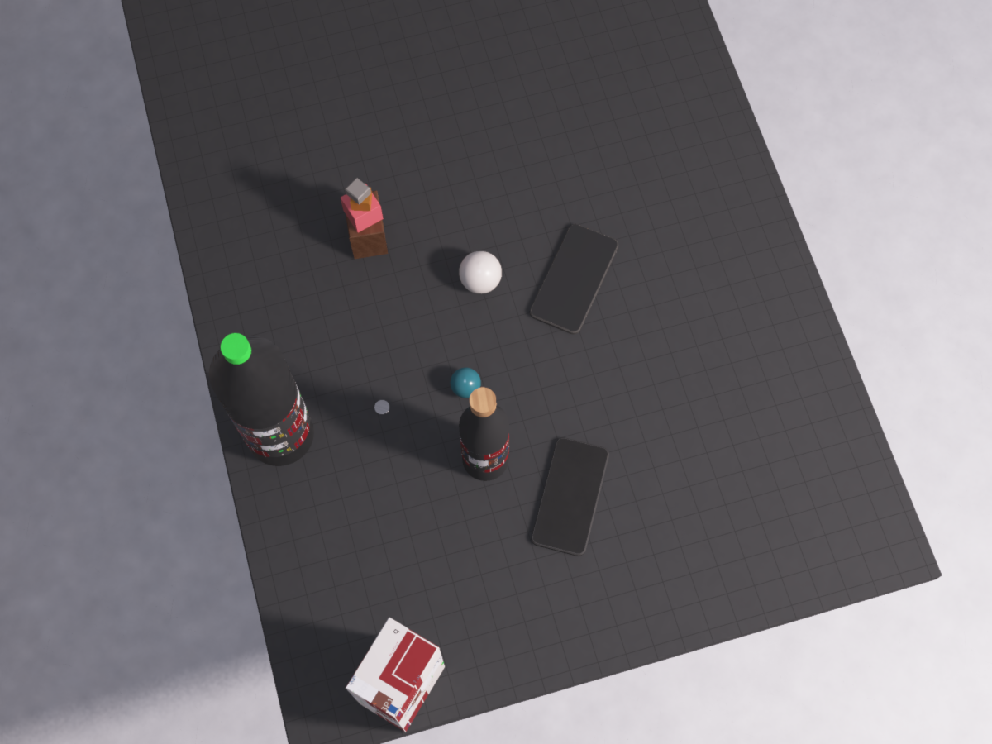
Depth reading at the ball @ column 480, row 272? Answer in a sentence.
From the lens, the ball @ column 480, row 272 is about 1.75 metres away.
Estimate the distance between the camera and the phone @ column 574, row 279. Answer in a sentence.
The phone @ column 574, row 279 sits 1.79 metres from the camera.
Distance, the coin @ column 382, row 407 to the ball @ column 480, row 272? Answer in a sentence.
The vector from the coin @ column 382, row 407 to the ball @ column 480, row 272 has a length of 0.22 metres.
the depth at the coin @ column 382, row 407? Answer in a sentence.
The image puts the coin @ column 382, row 407 at a depth of 1.74 metres.
